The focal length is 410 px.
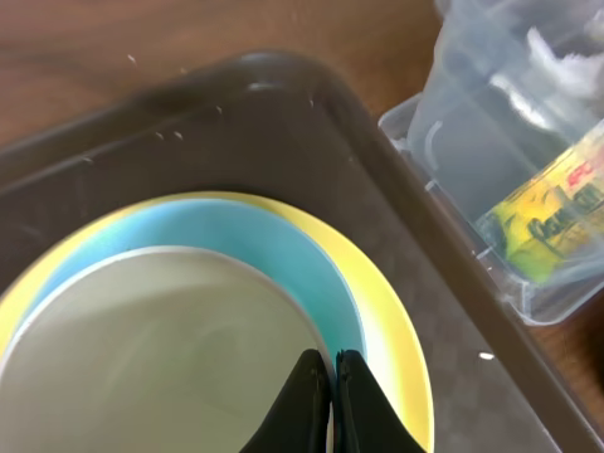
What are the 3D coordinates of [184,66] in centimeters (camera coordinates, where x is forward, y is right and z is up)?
(25.3, -7.1, 9.8)

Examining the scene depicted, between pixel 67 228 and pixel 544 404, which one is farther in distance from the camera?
pixel 67 228

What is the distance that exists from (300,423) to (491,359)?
159 millimetres

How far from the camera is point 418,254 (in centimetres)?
20.9

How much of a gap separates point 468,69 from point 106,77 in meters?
0.205

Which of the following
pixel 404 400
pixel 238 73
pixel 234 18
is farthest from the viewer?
pixel 234 18

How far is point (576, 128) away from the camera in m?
0.119

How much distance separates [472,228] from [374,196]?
54 millimetres

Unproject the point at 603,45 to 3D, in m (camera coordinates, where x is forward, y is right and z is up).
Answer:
(0.250, 0.195, 0.117)

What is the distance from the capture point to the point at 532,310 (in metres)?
0.191

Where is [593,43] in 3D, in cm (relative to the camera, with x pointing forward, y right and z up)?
(25.6, 19.2, 12.1)

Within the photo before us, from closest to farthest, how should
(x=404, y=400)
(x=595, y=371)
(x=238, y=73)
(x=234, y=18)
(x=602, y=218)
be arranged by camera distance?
(x=602, y=218) < (x=404, y=400) < (x=595, y=371) < (x=238, y=73) < (x=234, y=18)

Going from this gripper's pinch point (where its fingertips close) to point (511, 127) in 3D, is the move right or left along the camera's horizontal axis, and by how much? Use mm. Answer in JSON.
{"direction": "right", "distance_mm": 73}

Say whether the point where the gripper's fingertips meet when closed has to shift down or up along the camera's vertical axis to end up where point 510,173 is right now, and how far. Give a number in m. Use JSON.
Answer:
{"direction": "up", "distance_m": 0.056}

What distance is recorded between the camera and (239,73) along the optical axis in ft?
0.805

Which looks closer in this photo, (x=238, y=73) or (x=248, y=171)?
(x=248, y=171)

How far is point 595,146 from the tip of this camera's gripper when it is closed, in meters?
0.103

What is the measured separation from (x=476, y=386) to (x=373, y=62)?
197 millimetres

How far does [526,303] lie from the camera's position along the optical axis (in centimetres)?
19.3

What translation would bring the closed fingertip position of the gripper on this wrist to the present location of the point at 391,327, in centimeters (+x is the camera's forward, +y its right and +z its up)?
(7.4, 3.3, -0.9)

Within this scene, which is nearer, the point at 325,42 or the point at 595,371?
the point at 595,371

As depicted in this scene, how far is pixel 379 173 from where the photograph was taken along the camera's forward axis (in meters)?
0.222

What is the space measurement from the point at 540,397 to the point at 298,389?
0.163m

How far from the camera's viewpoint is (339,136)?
234 millimetres

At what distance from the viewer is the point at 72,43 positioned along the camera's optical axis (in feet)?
0.843

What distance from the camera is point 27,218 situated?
211 mm

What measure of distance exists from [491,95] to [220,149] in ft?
0.462
